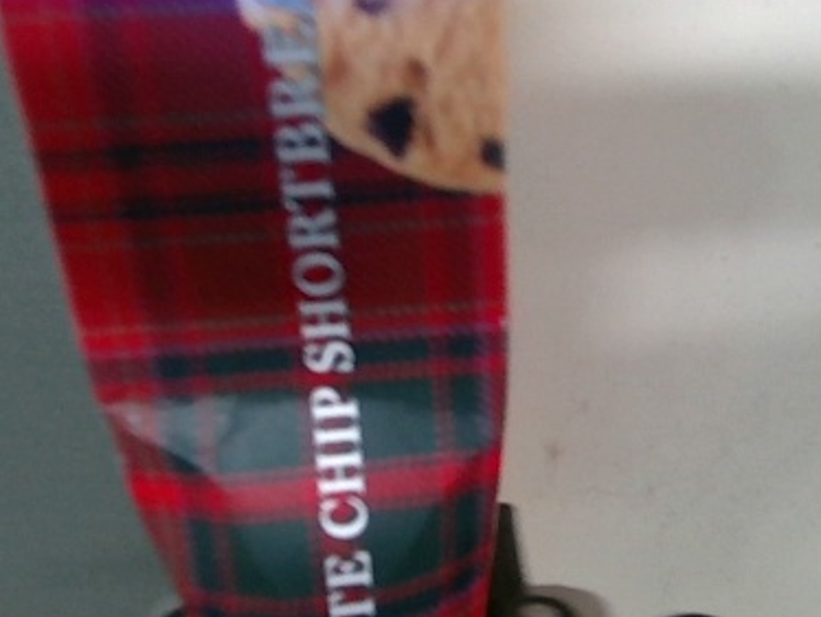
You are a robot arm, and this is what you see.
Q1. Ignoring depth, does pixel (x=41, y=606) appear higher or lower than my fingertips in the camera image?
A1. Lower.

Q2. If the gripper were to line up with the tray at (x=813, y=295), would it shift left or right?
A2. Right.

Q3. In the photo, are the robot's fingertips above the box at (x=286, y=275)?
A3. No.

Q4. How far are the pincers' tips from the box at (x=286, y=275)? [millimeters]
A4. 107mm.

